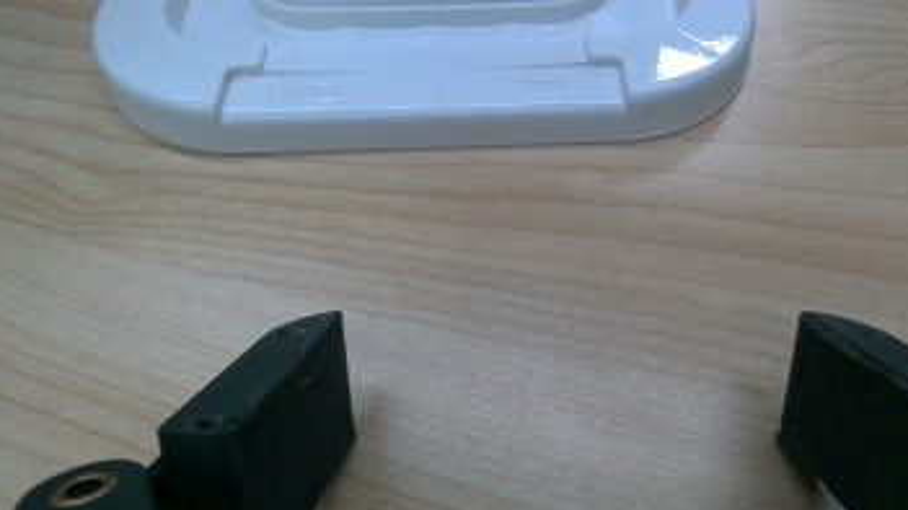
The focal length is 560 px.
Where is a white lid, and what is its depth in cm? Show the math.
Pixel: (425, 66)
Endpoints: (107, 76), (743, 76)
Size in the image = 743 − 107 = 636 px
Real size ≈ 15.2 cm
Depth = focal length × real size / size in the image = 560 × 15.2 / 636 = 13.4 cm
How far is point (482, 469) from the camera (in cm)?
9.9
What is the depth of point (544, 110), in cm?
12.9
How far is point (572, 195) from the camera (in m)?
0.129
